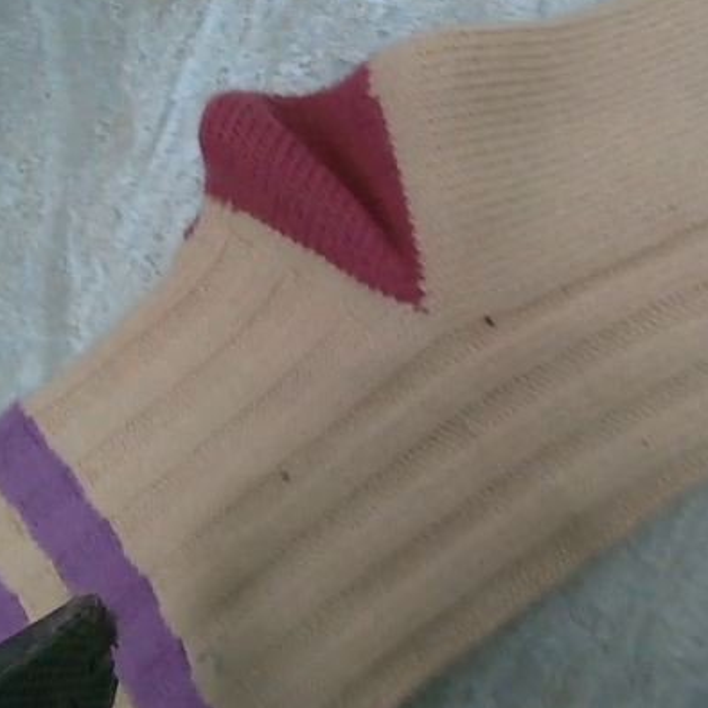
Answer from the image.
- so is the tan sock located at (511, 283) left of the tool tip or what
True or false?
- False
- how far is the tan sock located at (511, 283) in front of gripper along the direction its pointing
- 3.5 cm along the approach axis.
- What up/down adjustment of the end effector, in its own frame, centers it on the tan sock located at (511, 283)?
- Just 3.8 cm up.
